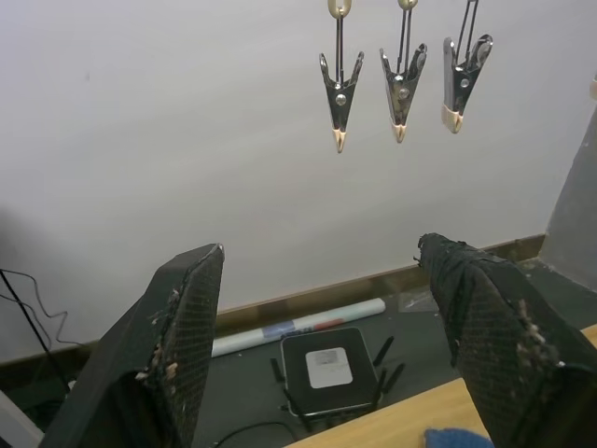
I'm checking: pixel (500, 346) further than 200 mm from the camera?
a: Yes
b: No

b

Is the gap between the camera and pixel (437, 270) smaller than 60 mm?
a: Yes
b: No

b

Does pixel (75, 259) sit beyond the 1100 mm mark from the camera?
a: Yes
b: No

b

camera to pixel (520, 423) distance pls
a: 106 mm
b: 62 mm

b

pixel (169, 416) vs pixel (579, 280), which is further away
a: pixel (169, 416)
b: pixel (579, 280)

b

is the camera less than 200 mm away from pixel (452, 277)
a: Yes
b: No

a

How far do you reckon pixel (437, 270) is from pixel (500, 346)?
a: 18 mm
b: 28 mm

b

